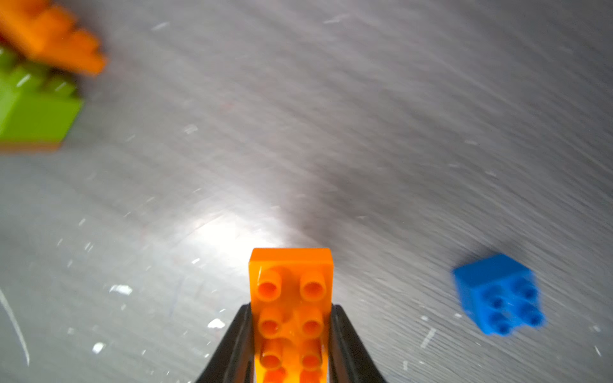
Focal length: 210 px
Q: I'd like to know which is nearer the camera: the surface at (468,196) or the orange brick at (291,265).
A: the orange brick at (291,265)
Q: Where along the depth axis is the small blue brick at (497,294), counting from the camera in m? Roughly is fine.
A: about 0.12 m
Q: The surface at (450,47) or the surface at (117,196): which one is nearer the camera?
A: the surface at (450,47)
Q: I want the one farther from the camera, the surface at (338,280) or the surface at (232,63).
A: the surface at (338,280)
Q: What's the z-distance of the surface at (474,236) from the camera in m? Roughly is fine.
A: about 0.13 m
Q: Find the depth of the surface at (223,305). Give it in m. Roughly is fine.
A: about 0.16 m
